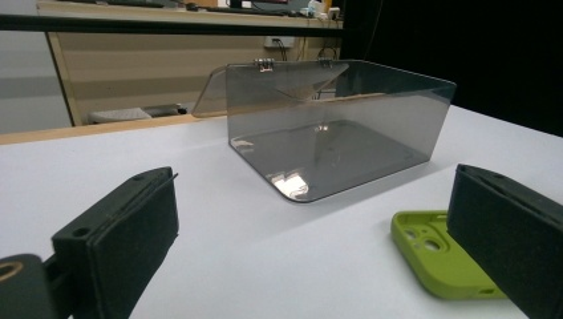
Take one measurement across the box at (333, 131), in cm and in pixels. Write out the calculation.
Real size ≈ 25.4 cm
Opposite edges: (227, 131), (440, 131)
Size in the image = 440 - 227 = 213 px
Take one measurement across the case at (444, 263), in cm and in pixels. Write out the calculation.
Real size ≈ 7.3 cm
Opposite edges: (407, 212), (469, 298)
Size in the image = √((469 - 407)² + (298 - 212)²) = 106 px
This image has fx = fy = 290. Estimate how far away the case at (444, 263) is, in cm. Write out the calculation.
Distance = focal length × real size / size in the image = 290 × 7.3 / 106 = 20.0 cm
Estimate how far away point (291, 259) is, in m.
0.21
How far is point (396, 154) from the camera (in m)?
0.31
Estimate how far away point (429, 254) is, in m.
0.21
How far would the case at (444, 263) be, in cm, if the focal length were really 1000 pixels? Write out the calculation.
Distance = focal length × real size / size in the image = 1000 × 7.3 / 106 = 68.9 cm
